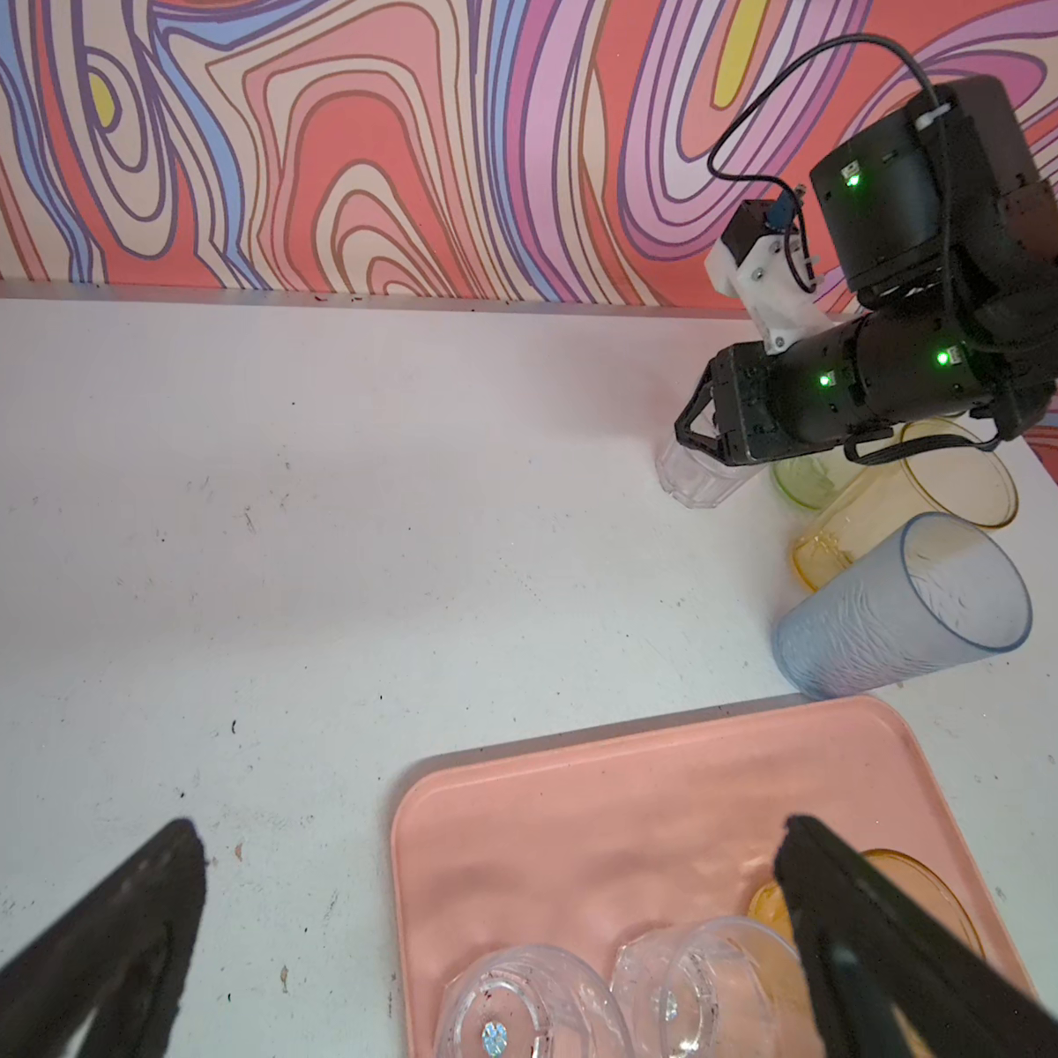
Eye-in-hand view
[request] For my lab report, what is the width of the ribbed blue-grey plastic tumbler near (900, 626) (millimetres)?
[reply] 78 mm.
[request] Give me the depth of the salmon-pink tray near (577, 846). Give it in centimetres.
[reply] 36.0 cm.
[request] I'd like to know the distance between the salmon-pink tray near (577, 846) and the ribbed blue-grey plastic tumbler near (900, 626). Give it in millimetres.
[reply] 227 mm.
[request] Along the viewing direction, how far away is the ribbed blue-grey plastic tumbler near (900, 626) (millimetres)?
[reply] 349 mm.
